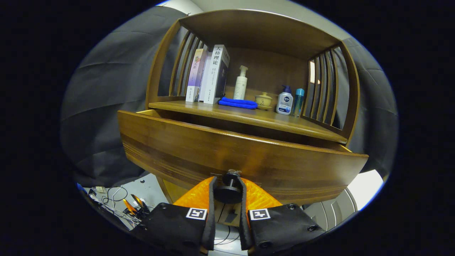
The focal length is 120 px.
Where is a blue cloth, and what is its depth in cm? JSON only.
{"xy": [239, 103], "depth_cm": 38.6}
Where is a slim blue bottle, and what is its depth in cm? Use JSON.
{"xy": [300, 91], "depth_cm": 38.1}
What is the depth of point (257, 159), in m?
0.138
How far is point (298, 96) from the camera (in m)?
0.395
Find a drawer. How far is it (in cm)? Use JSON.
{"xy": [183, 150], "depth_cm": 15.6}
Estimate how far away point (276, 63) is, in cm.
43.9
